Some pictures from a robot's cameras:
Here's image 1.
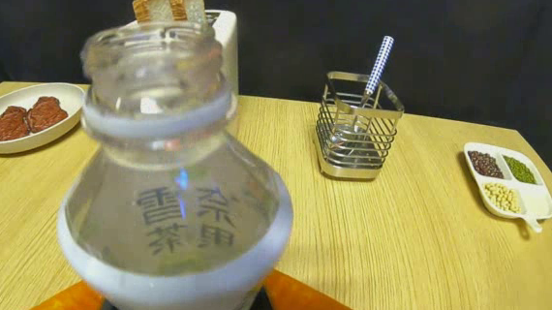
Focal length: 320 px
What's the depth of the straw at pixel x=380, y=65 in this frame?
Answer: 351 mm
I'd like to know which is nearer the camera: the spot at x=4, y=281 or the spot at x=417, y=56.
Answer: The spot at x=4, y=281
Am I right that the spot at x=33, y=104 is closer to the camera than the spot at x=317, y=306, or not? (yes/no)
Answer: No
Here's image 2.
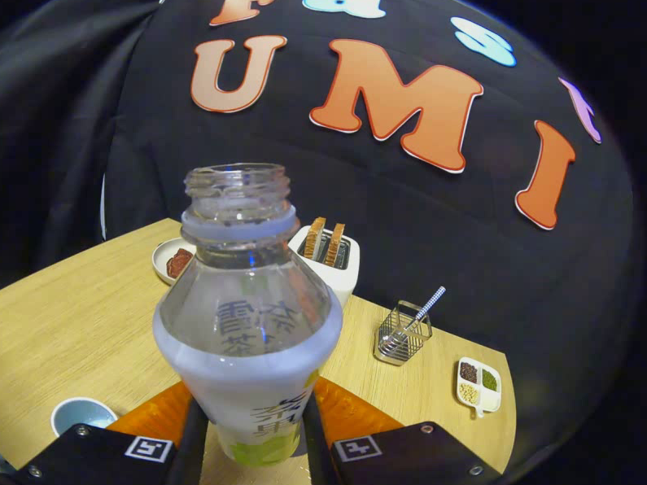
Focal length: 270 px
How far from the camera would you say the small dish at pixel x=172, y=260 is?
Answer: 514 mm
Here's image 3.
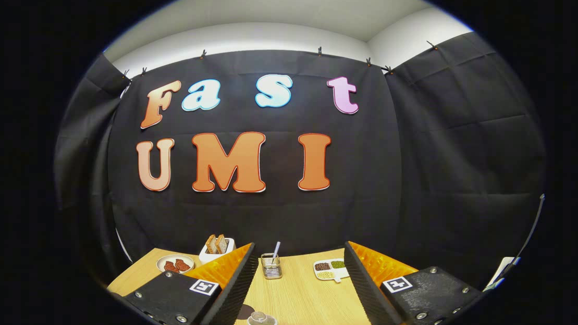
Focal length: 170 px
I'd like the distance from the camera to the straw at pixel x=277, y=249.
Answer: 596 mm
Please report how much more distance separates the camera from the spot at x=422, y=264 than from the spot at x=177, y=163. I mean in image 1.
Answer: 194 mm
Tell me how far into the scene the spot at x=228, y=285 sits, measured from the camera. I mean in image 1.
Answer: 68 mm
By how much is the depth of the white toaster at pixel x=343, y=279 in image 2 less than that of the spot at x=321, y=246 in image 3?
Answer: 367 mm
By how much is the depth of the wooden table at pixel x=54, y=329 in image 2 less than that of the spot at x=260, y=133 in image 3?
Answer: 528 mm
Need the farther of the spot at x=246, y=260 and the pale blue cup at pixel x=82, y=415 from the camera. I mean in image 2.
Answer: The pale blue cup at pixel x=82, y=415
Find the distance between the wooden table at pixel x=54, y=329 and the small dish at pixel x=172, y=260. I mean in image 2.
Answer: 312 mm
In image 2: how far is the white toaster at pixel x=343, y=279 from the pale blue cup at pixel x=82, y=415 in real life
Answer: 395 mm
